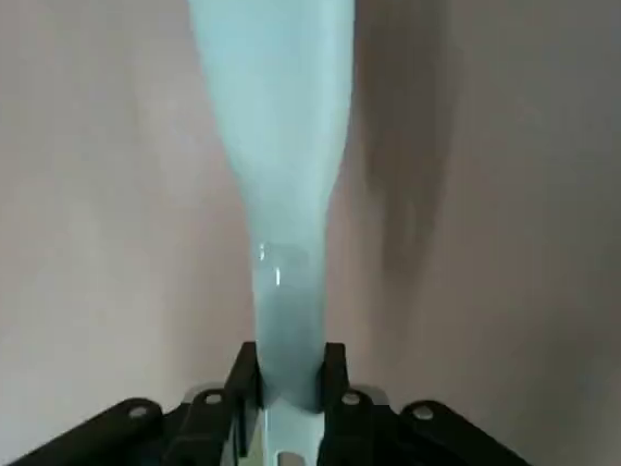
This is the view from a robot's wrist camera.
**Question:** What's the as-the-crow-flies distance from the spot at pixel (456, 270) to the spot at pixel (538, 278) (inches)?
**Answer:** 1.9 inches

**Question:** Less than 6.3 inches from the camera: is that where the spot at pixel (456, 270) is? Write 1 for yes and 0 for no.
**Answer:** 0

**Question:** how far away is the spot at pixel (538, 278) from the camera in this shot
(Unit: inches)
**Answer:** 9.9 inches

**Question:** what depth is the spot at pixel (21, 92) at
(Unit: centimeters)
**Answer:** 24.3 centimeters

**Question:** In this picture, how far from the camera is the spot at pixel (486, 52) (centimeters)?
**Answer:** 20.0 centimeters

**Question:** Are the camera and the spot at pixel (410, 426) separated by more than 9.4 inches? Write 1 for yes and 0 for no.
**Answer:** 0

